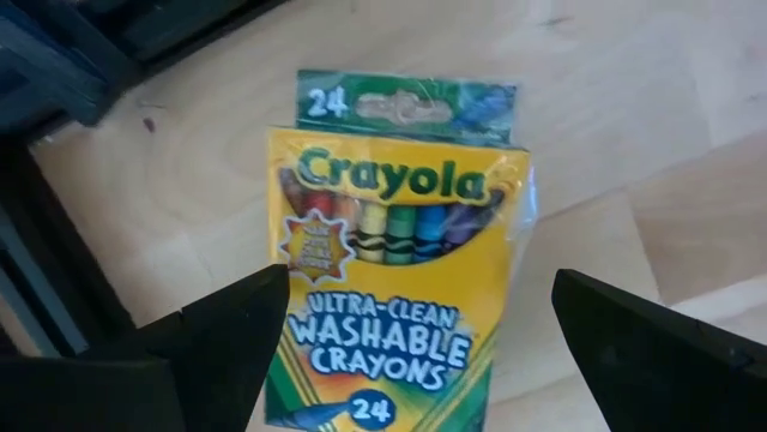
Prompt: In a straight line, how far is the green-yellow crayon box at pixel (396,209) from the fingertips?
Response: That's about 0.9 in.

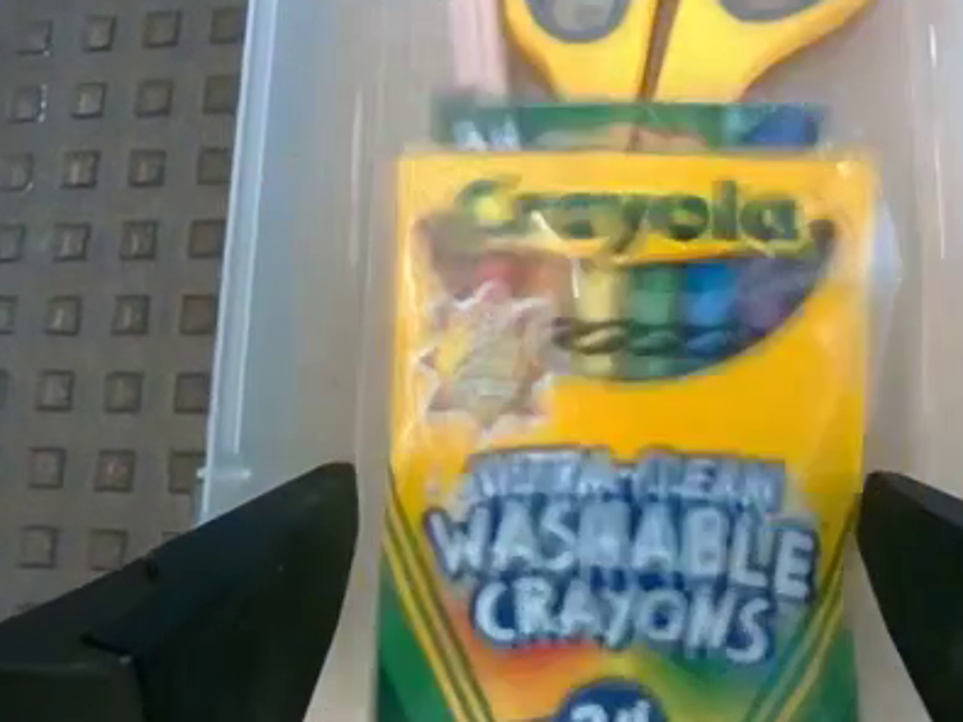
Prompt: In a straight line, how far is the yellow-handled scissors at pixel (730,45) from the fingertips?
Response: That's about 3.9 in.

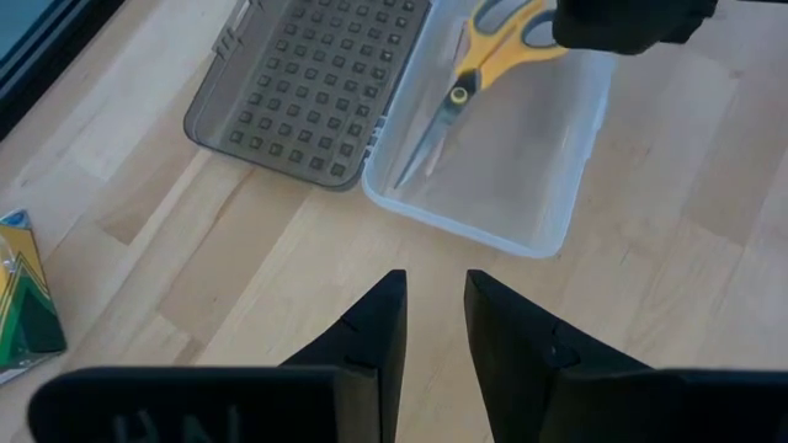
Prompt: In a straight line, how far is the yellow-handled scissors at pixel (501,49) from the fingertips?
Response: That's about 8.9 in.

